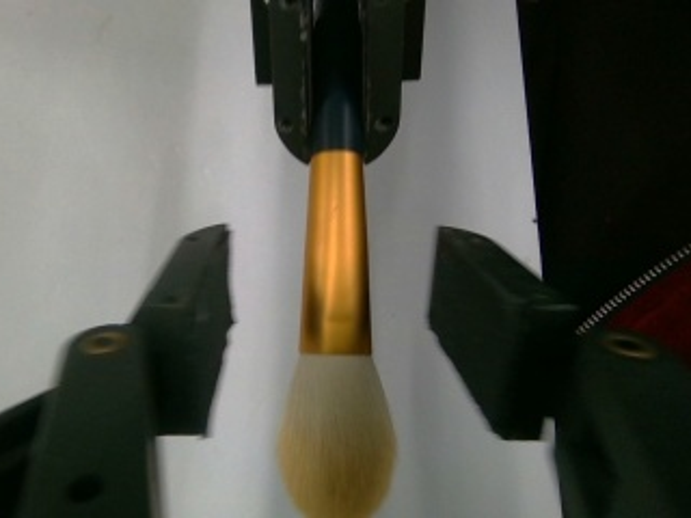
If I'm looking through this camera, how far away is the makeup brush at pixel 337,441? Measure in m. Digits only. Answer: 0.094
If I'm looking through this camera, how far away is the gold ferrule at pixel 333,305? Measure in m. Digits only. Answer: 0.101
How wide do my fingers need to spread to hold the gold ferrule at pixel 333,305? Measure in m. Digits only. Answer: 0.013
